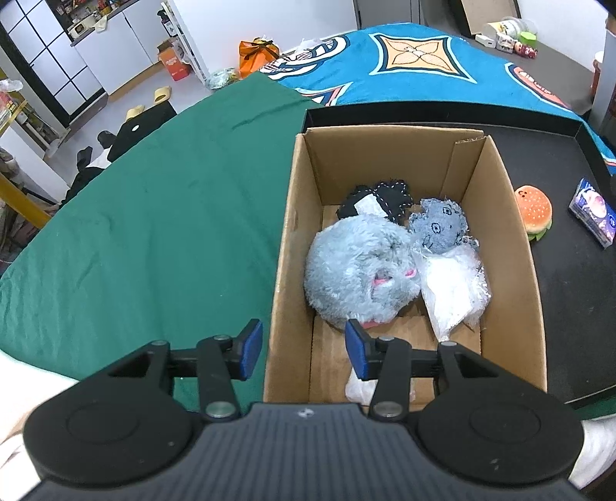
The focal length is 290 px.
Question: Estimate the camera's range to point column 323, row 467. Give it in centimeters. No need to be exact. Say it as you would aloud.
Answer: Four centimetres

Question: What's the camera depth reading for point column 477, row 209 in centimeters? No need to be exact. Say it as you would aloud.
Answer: Twenty-one centimetres

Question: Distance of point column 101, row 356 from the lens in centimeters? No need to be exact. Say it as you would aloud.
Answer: Twenty-nine centimetres

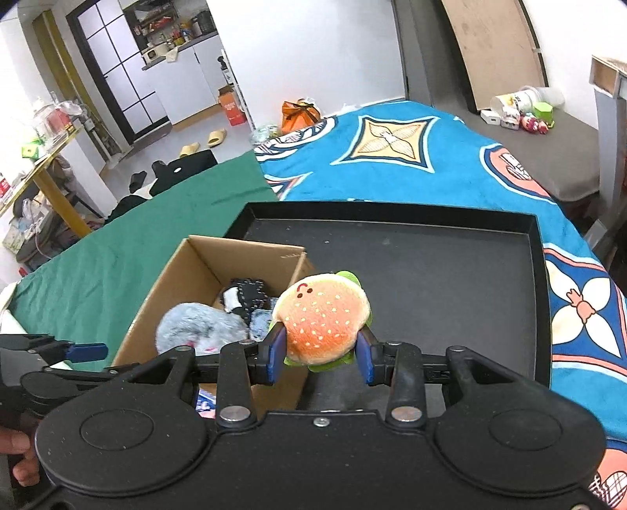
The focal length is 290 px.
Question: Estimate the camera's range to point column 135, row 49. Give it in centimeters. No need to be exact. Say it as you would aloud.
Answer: One hundred ninety-three centimetres

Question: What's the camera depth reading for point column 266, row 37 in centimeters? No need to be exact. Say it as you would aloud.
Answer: One hundred eleven centimetres

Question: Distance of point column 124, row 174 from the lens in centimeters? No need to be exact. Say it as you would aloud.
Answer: Two hundred sixteen centimetres

